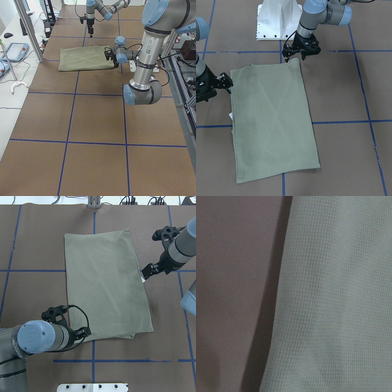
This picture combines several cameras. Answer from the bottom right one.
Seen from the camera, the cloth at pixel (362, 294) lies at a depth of 7.7 in.
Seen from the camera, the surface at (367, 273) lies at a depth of 7.7 in.
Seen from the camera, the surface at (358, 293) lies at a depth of 7.6 in.
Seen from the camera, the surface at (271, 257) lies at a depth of 6.9 in.
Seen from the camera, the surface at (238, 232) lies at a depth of 6.6 in.
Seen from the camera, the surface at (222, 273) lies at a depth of 6.5 in.
